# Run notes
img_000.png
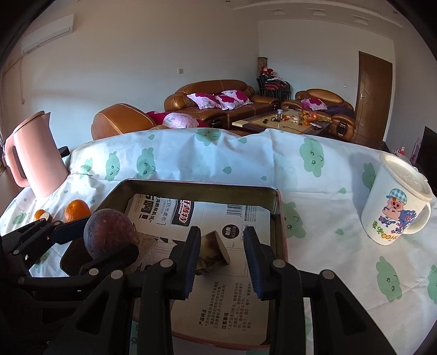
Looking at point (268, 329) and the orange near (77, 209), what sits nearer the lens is point (268, 329).
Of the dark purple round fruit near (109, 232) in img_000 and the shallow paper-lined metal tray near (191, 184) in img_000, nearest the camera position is the dark purple round fruit.
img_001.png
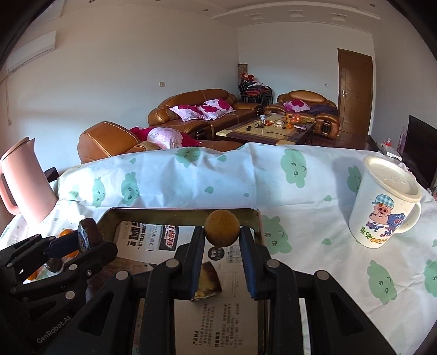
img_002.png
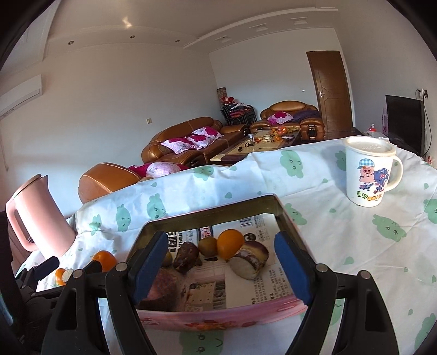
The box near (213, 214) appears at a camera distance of 23.6cm.
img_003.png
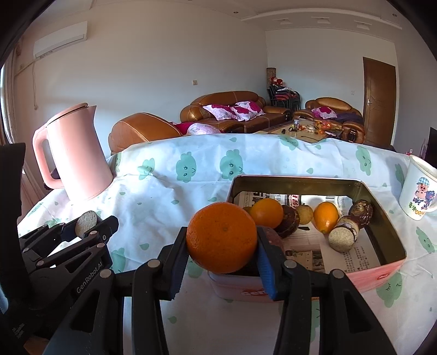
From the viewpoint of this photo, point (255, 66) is 325.7cm away.
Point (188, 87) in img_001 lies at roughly 274.5cm from the camera.
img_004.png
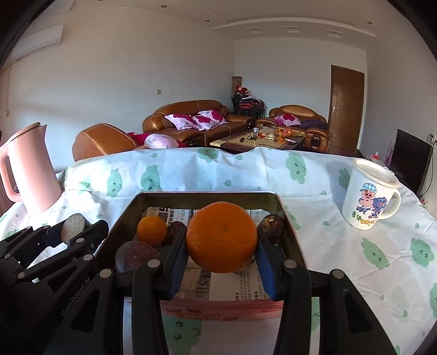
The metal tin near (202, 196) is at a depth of 22.9cm.
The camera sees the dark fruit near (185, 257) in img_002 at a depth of 18.0cm.
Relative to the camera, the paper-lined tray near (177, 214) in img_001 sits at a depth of 19.0cm.
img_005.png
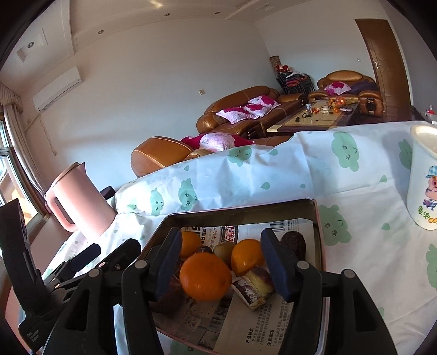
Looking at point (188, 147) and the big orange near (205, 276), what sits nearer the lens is the big orange near (205, 276).
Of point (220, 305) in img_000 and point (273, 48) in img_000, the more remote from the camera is point (273, 48) in img_000.
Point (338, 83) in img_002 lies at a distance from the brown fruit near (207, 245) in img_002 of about 459.1cm.
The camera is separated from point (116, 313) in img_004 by 4.6cm.
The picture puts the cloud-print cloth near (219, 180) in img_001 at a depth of 25.2cm.
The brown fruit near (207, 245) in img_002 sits 20.0cm from the camera.
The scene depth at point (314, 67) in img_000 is 270.4cm.
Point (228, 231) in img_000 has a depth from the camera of 18.4cm.
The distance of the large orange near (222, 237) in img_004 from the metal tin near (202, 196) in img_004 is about 13.7cm.
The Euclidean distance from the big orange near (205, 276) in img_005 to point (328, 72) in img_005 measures 436.4cm.
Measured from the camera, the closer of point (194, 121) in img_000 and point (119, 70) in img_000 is point (194, 121) in img_000.
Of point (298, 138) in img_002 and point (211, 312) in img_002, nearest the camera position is point (211, 312) in img_002.
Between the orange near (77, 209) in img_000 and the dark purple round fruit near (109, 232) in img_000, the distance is 14.7cm.
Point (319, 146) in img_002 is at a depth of 30.8cm.
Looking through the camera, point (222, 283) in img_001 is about 15.0cm away.
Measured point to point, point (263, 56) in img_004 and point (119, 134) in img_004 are 418.0cm apart.
